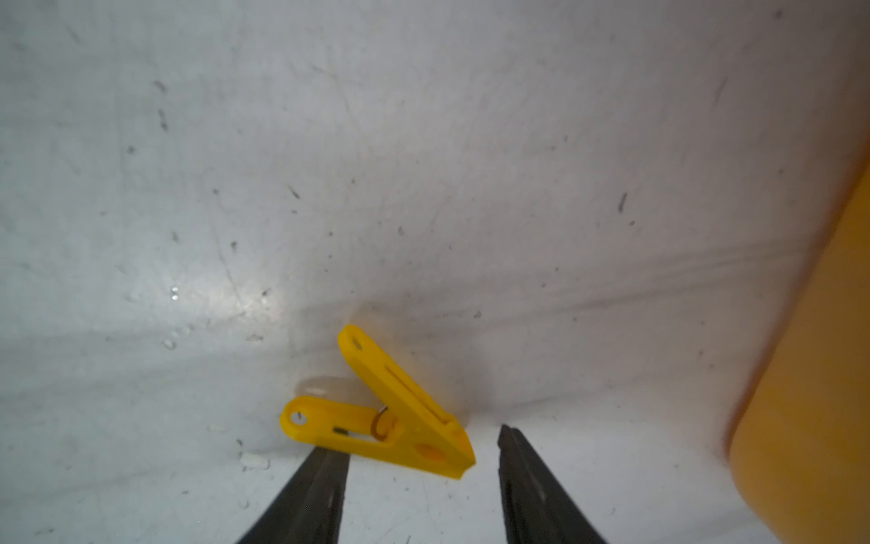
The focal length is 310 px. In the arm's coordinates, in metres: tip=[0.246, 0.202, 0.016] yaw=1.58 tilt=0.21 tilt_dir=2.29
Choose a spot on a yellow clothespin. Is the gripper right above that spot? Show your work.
Yellow clothespin: at (376, 415)
Spot straight below the gripper: (427, 446)
Offset right in the image ≈ -0.016 m
Offset up in the image ≈ 0.014 m
Image right, in the arm's axes = (cos(yaw), sin(yaw)) = (cos(1.58), sin(1.58)) = (-0.009, 1.000)
Image up, in the arm's axes = (-sin(yaw), cos(yaw)) = (-1.000, -0.009)
Move = offset right × image right + offset up × image up = -0.016 × (-0.009, 1.000) + 0.014 × (-1.000, -0.009) = (-0.014, -0.016) m
New position = tip + move = (0.246, 0.202) + (-0.014, -0.016) = (0.232, 0.186) m
Length of the move = √((-0.014)² + (-0.016)²) = 0.021 m
Lined up (within 0.02 m)? 0.021 ≥ 0.02, so no
